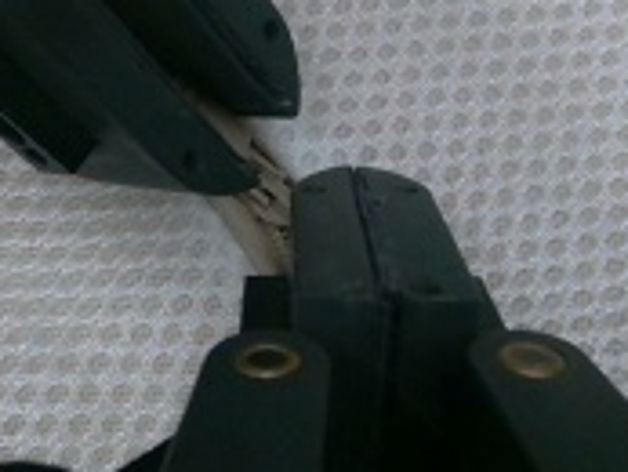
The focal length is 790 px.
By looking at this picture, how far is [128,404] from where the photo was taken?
0.111m

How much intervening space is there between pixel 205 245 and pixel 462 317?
0.056 metres

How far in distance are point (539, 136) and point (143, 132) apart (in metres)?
0.062

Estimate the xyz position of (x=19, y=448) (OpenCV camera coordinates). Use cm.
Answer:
(-4.1, 2.9, 11.0)

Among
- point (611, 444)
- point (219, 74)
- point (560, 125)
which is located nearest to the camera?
point (611, 444)

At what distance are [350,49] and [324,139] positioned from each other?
0.015 m

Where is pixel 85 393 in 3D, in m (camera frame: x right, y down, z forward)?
(-0.032, 0.022, 0.112)

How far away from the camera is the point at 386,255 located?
0.073 metres

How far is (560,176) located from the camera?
0.387 ft

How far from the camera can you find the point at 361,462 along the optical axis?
73mm

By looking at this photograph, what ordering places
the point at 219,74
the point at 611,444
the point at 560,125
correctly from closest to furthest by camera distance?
the point at 611,444 → the point at 219,74 → the point at 560,125

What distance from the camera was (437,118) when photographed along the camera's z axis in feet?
0.392

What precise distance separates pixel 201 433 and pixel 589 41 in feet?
0.311

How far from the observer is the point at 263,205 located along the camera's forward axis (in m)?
0.114

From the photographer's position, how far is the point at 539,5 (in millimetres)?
124

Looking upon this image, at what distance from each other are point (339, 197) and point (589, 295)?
1.88 inches

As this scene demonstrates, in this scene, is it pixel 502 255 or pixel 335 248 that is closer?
pixel 335 248

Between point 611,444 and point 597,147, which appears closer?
point 611,444

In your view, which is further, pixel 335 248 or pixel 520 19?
pixel 520 19

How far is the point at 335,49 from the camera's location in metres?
0.121

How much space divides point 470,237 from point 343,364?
5.1 cm

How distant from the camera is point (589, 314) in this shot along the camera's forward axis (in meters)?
0.114

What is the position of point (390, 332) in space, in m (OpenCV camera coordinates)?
(0.006, 0.008, 0.069)
